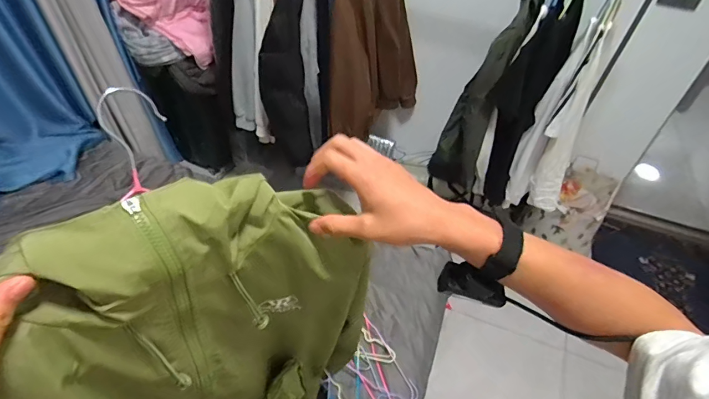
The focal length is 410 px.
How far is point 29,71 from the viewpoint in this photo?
1602 millimetres

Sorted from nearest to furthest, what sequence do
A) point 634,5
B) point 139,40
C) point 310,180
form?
1. point 310,180
2. point 634,5
3. point 139,40

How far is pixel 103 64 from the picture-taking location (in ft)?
5.771

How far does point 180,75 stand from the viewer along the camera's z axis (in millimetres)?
1982

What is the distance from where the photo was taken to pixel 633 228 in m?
2.198

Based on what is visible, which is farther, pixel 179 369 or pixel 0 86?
pixel 0 86

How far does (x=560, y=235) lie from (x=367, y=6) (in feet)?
4.200

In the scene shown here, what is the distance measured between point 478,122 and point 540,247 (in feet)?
3.749

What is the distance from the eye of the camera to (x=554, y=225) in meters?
1.775

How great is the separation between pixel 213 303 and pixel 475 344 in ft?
5.131

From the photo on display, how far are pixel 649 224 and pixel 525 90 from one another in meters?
1.485

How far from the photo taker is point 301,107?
1.594 m

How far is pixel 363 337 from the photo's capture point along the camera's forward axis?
3.939ft

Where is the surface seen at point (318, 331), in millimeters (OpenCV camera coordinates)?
(-49, 184, 570)

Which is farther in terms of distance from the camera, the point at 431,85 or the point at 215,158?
the point at 215,158

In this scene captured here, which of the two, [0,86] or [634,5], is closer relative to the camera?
[634,5]

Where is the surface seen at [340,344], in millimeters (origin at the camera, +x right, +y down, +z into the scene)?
(-21, 236, 660)

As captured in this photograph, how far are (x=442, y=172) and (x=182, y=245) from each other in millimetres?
1952

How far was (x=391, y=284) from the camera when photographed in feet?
4.545

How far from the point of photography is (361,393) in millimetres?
1102

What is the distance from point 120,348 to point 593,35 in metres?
1.383

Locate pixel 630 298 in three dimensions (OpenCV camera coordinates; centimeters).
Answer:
(26.9, 9.7, 37.8)

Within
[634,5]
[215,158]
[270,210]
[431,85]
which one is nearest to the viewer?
[270,210]
